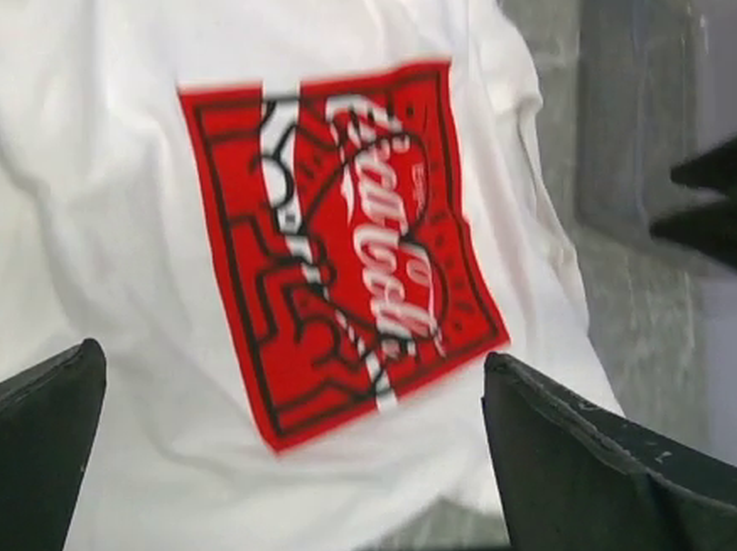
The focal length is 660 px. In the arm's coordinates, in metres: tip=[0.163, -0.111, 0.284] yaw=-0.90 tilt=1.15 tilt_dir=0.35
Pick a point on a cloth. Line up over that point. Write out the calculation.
Cloth: pixel (262, 177)
Spot straight below the gripper: (29, 382)
Gap right in the image ≈ 0.145 m
Gap up in the image ≈ 0.148 m
Image right, in the arm's axes = (cos(yaw), sin(yaw)) = (cos(-0.90), sin(-0.90)) = (0.622, -0.783)
Image up, in the arm's axes = (-sin(yaw), cos(yaw)) = (0.783, 0.622)
Move = gap right × image right + gap up × image up = 0.145 × (0.622, -0.783) + 0.148 × (0.783, 0.622) = (0.206, -0.021) m
Target = tip + move = (0.163, -0.111) + (0.206, -0.021) = (0.369, -0.132) m
Length of the move = √(0.206² + (-0.021)²) = 0.207 m
Already lined up (within 0.02 m)? 0.207 ≥ 0.02, so no
